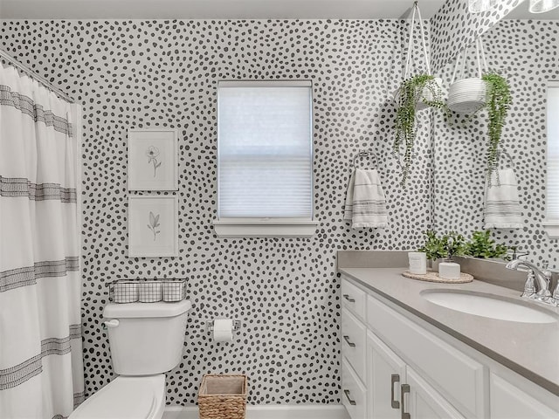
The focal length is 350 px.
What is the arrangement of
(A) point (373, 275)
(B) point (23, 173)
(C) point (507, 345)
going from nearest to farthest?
1. (C) point (507, 345)
2. (B) point (23, 173)
3. (A) point (373, 275)

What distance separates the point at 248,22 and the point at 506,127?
1.68 m

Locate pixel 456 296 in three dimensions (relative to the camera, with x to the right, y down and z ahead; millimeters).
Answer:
(828, 407, 1643)

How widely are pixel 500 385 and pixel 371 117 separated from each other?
5.96 ft

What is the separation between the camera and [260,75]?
2330 mm

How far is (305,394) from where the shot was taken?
2.30m

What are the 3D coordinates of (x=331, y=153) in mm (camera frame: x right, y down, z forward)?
(346, -375, 2338)

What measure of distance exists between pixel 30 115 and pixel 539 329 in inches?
89.1

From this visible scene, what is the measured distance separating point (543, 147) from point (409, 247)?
105 centimetres

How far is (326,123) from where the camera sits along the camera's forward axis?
92.1 inches

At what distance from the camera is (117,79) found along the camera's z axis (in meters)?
2.31

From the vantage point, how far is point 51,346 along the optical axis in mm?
1909

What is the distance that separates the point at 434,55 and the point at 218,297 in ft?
7.04

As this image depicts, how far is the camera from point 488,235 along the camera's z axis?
1813 millimetres

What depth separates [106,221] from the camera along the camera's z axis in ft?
7.50

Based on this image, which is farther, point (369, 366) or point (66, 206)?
point (66, 206)

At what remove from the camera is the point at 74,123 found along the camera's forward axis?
225cm

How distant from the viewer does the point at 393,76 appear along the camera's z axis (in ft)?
7.68

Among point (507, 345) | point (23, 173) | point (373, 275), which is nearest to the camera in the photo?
point (507, 345)

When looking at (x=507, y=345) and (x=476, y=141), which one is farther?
(x=476, y=141)

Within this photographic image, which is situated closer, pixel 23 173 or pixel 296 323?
pixel 23 173

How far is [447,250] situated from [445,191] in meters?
0.36

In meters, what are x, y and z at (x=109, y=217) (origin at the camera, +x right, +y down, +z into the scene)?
(-1.11, 0.05, 2.29)
